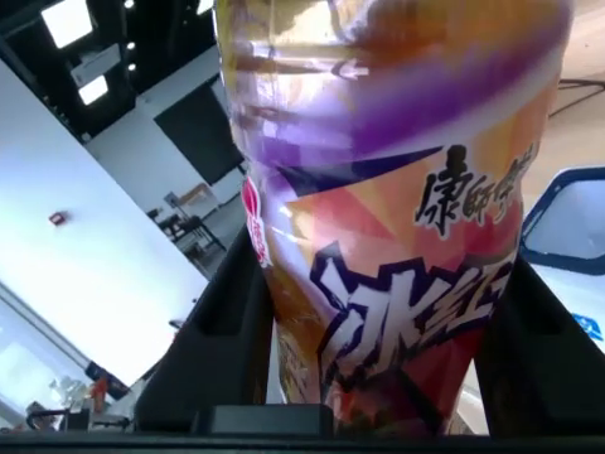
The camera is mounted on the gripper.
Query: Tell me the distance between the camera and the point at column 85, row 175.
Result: The point at column 85, row 175 has a depth from the camera of 11.0 feet.
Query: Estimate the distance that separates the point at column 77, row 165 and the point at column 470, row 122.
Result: From the point at column 77, row 165 to the point at column 470, row 122 it is 12.3 feet.
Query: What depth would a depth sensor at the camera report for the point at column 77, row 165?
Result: Relative to the camera, the point at column 77, row 165 sits at a depth of 11.0 feet.
